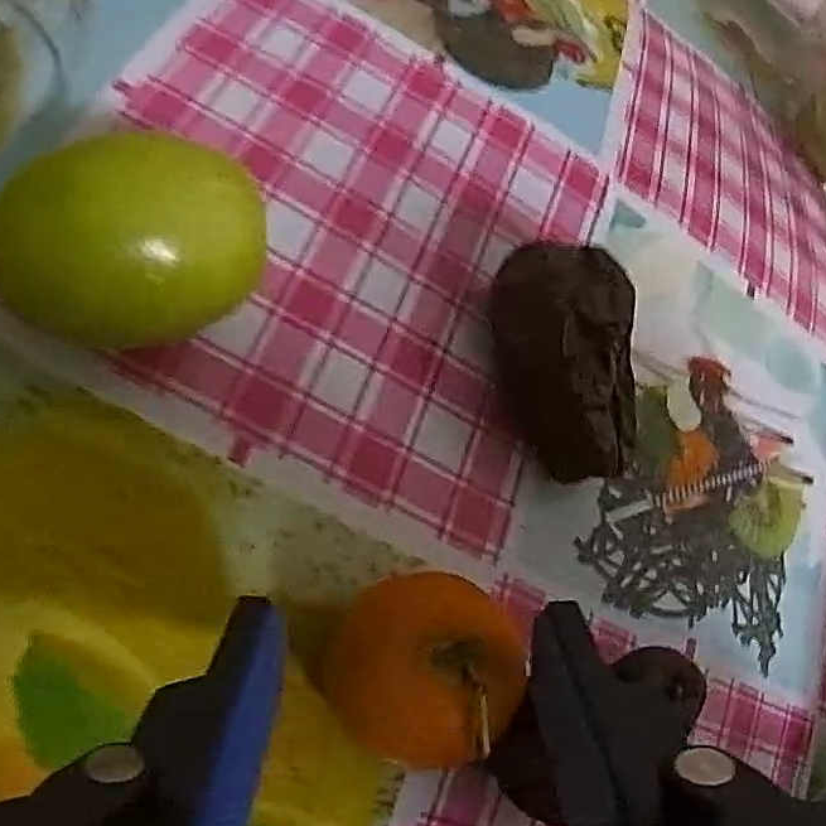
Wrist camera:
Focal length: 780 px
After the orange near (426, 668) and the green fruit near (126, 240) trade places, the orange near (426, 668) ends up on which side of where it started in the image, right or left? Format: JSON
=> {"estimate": "left"}
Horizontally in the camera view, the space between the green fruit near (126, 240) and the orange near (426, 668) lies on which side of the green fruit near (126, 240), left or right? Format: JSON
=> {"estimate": "right"}
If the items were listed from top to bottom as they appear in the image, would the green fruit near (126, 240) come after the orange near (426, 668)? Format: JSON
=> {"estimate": "no"}
